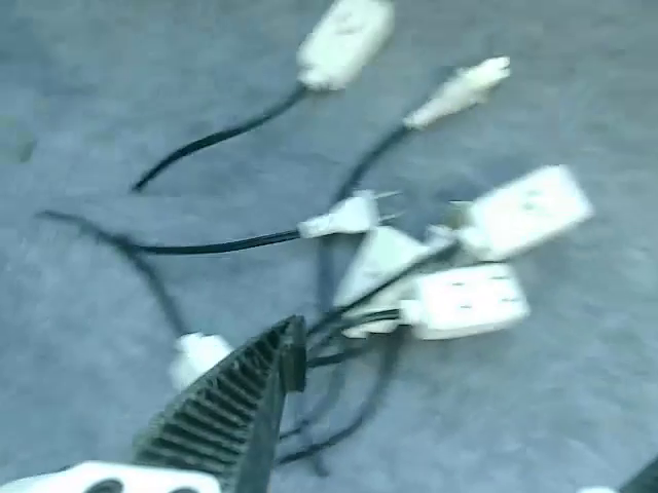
Operator: From where this photo was taken, how far away is the loose two-prong plug seen at x=458, y=90? (Unit: metres) No need to be exact. Answer in a sentence.
Robot: The depth is 0.25 m.
Operator: nearer the camera? pixel x=32, y=84 or pixel x=465, y=28
Answer in a sentence.
Robot: The nearer one is pixel x=465, y=28.
Operator: Depth estimate for pixel x=316, y=255, please. (Unit: metres) No need to be exact. Tell me briefly.
Robot: Roughly 0.27 m.
Operator: Is pixel x=27, y=340 set back farther from the camera than pixel x=518, y=273? Return a boolean.
Robot: True
Operator: what is distance of pixel x=386, y=200 to the camera
(Unit: metres) No need to be exact. Tell me briefly.
Robot: About 0.26 m.
